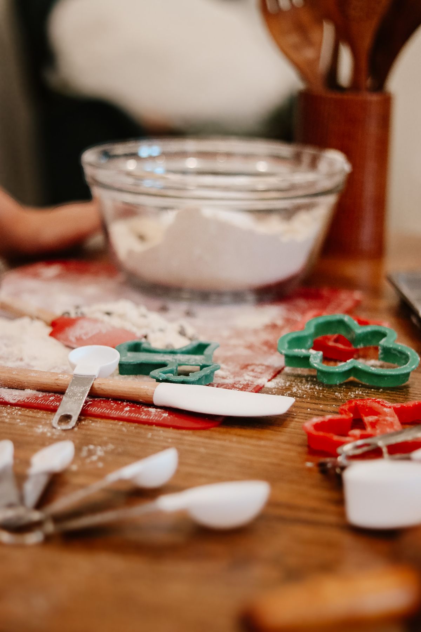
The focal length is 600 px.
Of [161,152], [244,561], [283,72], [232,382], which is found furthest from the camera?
[283,72]

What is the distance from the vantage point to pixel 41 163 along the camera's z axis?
1957 mm

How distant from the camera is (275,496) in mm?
396

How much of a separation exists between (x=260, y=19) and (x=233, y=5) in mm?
85

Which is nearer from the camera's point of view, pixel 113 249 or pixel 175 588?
pixel 175 588

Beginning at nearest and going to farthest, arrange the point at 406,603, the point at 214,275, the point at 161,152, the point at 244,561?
the point at 406,603 → the point at 244,561 → the point at 214,275 → the point at 161,152

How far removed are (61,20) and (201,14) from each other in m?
0.39

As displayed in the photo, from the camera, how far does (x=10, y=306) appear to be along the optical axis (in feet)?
2.36

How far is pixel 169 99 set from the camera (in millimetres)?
1695

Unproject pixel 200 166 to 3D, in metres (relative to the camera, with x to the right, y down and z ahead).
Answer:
(-0.02, -0.26, 1.02)

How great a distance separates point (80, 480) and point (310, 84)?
836mm

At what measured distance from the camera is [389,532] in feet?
1.17

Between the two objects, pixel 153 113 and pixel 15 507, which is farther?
pixel 153 113

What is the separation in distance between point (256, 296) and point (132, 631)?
22.2 inches

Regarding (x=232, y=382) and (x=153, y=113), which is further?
(x=153, y=113)

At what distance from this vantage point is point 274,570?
1.06 ft

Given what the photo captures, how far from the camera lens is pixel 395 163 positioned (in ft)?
4.89

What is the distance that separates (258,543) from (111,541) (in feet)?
0.28

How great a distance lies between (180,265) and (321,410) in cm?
32

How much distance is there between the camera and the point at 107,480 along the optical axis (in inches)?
14.3

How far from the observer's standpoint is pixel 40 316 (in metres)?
0.69

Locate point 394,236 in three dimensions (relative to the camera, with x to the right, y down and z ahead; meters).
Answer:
(0.37, -0.16, 1.21)

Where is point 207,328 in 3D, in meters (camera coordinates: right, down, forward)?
(0.00, 0.01, 0.71)
